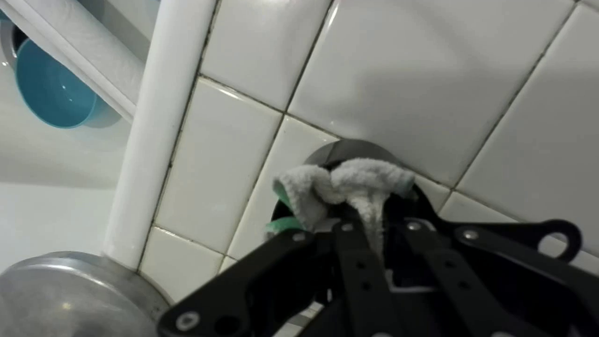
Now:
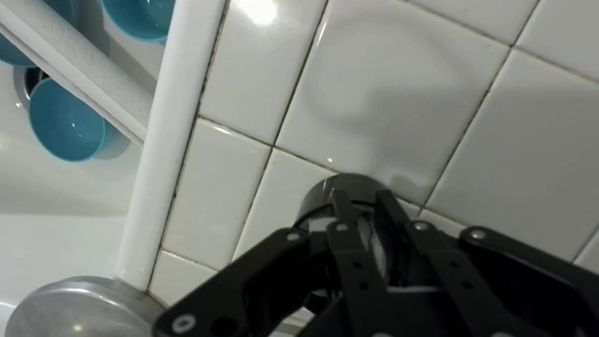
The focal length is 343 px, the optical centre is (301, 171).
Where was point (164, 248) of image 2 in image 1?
[156, 224]
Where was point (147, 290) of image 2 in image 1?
[137, 269]
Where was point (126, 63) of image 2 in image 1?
[121, 23]
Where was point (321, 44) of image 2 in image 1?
out of view
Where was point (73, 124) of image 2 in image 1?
[63, 87]
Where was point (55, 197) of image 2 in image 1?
[43, 166]
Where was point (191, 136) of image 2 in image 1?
[191, 98]
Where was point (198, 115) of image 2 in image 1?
[199, 74]
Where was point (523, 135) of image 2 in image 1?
[576, 112]
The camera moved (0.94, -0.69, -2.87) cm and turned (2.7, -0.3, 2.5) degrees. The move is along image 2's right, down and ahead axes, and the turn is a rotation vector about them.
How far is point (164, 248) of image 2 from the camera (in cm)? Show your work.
Match in image 1: (156, 224)
Lens distortion: small
Corrected for the turn = (156, 224) rotated by (-2.7, 0.3, -2.5) degrees = (160, 247)
Shift in x = 160 − 164 = -4 px, too small to triangulate
Depth ≈ 27.3 cm
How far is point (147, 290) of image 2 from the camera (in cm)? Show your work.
Match in image 1: (137, 269)
Lens distortion: small
Corrected for the turn = (137, 269) rotated by (-2.7, 0.3, -2.5) degrees = (142, 294)
Shift in x = 142 − 147 = -5 px, too small to triangulate
Depth ≈ 28.4 cm
